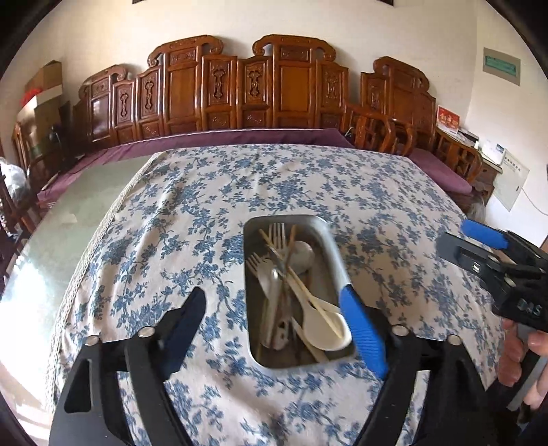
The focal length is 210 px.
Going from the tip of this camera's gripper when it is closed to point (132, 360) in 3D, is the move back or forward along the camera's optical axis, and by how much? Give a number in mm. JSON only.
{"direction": "back", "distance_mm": 76}

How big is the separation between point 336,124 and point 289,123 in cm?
31.1

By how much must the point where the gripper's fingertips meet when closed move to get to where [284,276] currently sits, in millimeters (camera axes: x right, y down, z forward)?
(14, 20, 137)

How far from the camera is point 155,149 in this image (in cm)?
95.4

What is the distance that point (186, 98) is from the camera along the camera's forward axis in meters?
1.04

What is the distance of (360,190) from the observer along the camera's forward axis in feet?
1.57

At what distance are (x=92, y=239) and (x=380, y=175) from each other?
0.76m

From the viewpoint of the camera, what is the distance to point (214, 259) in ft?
1.02

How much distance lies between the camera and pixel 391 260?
322mm

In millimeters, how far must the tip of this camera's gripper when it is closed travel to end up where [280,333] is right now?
127

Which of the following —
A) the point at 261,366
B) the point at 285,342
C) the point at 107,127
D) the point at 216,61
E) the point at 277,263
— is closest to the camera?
the point at 261,366

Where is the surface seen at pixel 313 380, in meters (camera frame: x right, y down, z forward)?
(0.045, 0.165, 0.192)

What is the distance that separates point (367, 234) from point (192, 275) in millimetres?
310

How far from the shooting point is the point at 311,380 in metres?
0.19

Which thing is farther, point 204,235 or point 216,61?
point 216,61

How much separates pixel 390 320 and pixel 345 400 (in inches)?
5.05

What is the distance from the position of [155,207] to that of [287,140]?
80.5cm

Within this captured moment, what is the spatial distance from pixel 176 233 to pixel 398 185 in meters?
0.58

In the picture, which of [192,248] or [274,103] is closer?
[192,248]

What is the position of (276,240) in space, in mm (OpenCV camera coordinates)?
(5, 10, 307)

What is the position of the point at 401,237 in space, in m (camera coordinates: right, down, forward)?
(0.255, 0.008, 0.365)

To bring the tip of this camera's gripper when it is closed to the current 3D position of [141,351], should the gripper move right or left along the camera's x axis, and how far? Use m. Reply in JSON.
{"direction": "left", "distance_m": 0.051}

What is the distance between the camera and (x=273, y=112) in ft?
3.73

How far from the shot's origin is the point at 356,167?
57.6 centimetres

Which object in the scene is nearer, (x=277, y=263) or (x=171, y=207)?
(x=277, y=263)

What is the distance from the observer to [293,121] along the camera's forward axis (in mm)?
1177

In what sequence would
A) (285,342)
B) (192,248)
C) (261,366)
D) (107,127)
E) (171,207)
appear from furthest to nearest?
(107,127)
(171,207)
(192,248)
(285,342)
(261,366)
